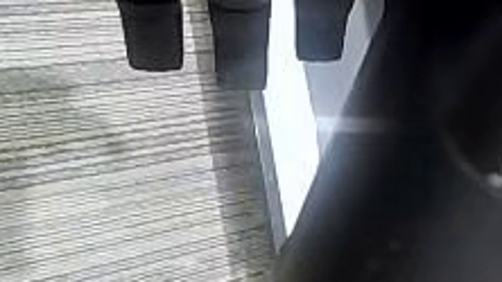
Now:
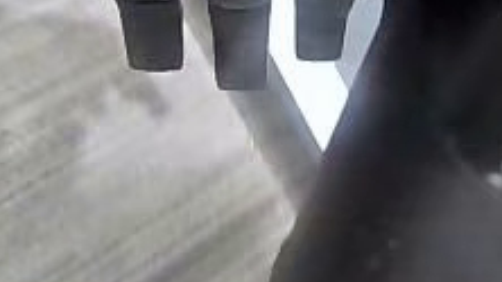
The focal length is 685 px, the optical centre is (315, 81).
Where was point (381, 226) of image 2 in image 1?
on the gripper
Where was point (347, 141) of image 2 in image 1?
on the gripper
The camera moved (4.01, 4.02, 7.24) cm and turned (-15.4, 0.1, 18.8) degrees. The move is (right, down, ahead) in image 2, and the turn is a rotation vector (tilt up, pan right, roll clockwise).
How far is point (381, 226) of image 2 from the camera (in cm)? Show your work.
In image 1: it moves with the camera, so can't triangulate
Depth: about 6.2 cm
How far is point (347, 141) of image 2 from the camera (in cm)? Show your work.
In image 1: it moves with the camera, so can't triangulate
Depth: about 7.0 cm
